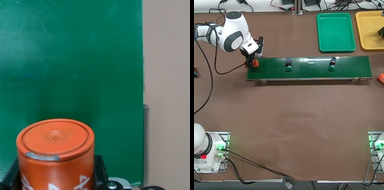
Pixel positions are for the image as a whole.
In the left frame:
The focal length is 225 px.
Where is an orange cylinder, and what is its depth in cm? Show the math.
Position in the image: (55, 144)
Endpoints: (20, 169), (93, 168)
Span in pixels = √((93 − 20)² + (169 − 168)²) = 73 px
Actual span ≈ 3.9 cm
Depth = focal length × actual span ÷ span in pixels = 225 × 3.9 ÷ 73 = 12.0 cm
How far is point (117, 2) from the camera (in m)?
0.181
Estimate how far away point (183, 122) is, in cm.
28.1
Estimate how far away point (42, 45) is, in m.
0.177
